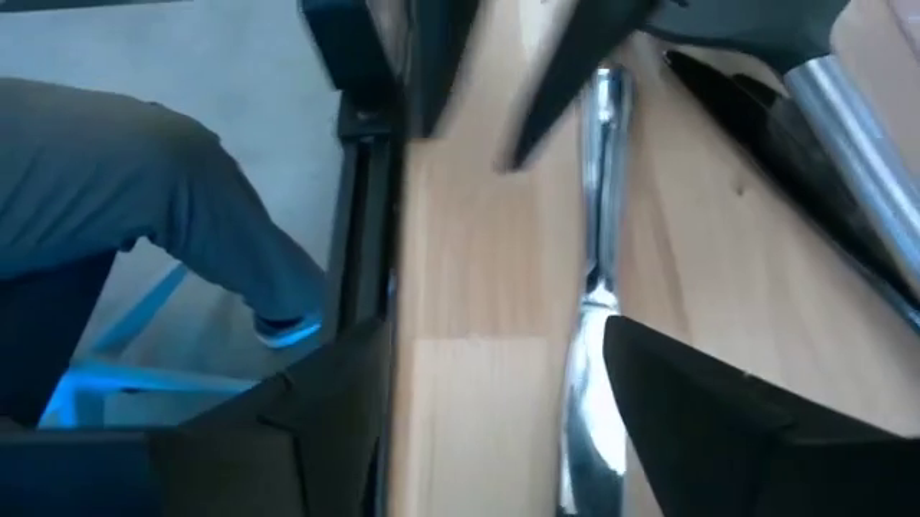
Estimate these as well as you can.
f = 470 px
how far till the fingertips are even with the shiny steel utensil located at (592,476)
I need it in centimeters. Roughly is fine. Just the number.
Answer: 1
what's the side-to-side gap from the fingers to the steel utensil handle located at (851,134)
I need it in centimeters. Roughly is fine. Just the number. Positive means right.
Answer: +12
Compared with the jaws, is the shiny steel utensil located at (592,476) on the left or the right?
Answer: right
If the hand keeps moving straight where it points, how far until the fingertips are level with the steel utensil handle located at (851,134), in centimeters? Roughly is fine. Just the number.
Answer: 6
